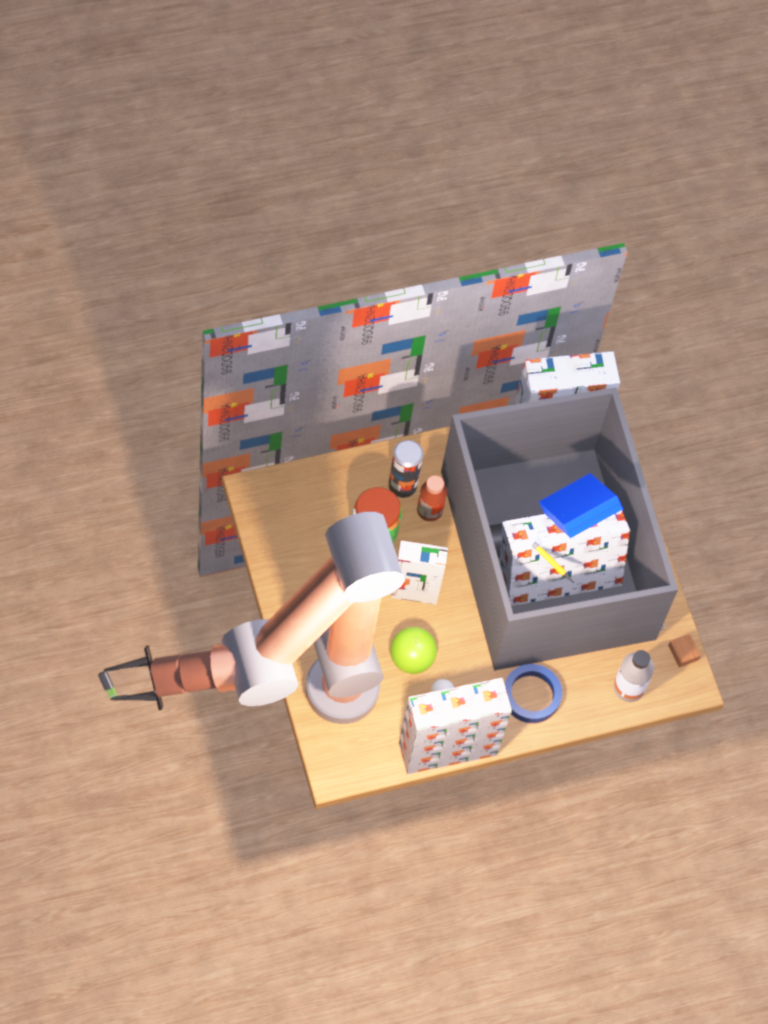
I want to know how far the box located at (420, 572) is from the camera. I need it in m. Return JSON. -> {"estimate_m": 4.43}
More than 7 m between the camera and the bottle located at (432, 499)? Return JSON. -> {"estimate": false}
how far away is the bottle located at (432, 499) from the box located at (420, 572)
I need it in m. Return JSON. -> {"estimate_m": 0.17}
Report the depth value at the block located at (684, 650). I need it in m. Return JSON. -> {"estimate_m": 4.51}
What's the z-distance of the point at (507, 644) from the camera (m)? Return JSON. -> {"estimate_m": 4.39}
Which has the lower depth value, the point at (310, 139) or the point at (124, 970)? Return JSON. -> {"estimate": "point at (124, 970)"}
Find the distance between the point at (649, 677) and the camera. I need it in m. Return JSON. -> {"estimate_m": 4.40}
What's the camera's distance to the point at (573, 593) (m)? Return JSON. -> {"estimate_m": 4.54}
